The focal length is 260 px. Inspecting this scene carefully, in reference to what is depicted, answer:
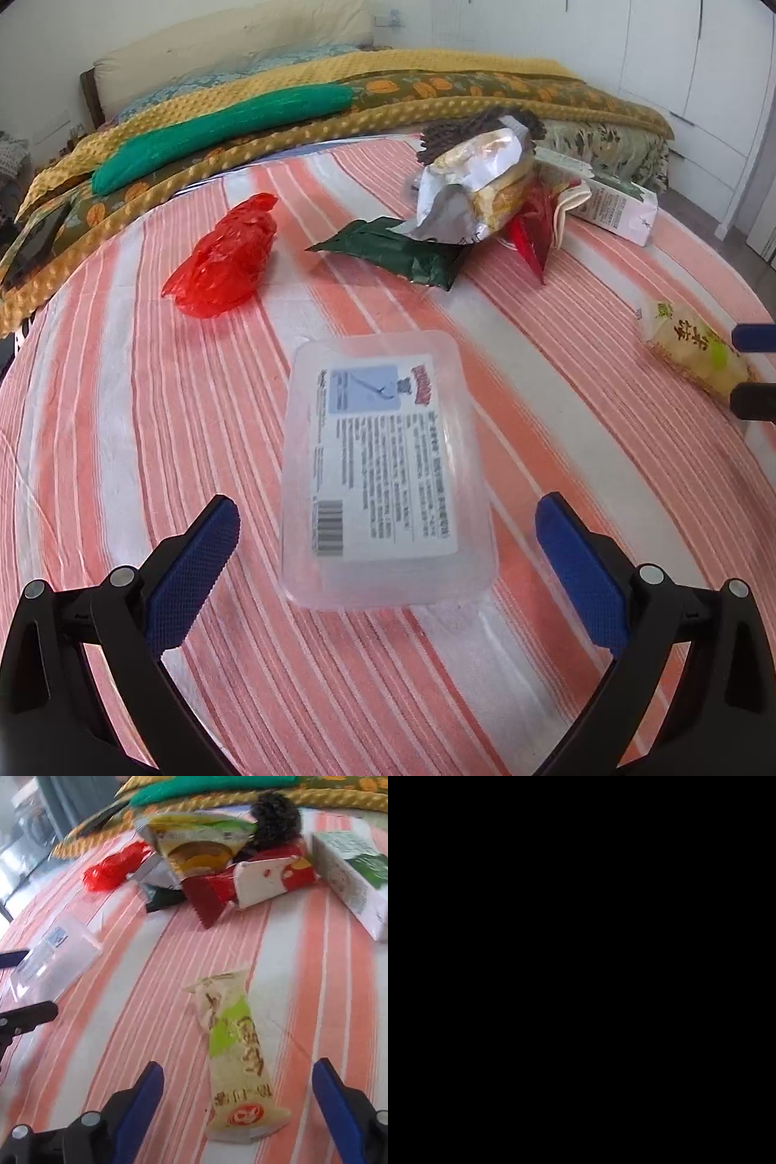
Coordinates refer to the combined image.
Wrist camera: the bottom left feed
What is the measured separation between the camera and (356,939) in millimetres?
161

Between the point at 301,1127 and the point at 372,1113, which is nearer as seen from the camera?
the point at 372,1113

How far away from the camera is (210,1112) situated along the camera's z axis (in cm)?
12.2

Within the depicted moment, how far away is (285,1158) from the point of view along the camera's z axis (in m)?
0.096

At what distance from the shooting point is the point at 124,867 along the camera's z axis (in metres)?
0.299

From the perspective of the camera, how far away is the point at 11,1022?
0.496 ft

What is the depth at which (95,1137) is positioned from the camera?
0.066 metres

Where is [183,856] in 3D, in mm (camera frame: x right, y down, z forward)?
(-10, -85, 184)

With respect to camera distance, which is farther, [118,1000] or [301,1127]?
[118,1000]

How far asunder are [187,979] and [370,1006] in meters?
0.121

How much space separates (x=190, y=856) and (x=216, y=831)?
27 mm

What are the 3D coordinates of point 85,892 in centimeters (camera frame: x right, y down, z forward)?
(-15.4, -11.0, 33.6)

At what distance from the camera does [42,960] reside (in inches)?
7.97

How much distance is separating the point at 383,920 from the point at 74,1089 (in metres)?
0.239

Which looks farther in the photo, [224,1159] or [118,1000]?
[118,1000]

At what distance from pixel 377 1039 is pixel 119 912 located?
0.845 feet

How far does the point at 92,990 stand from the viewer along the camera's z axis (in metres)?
0.206
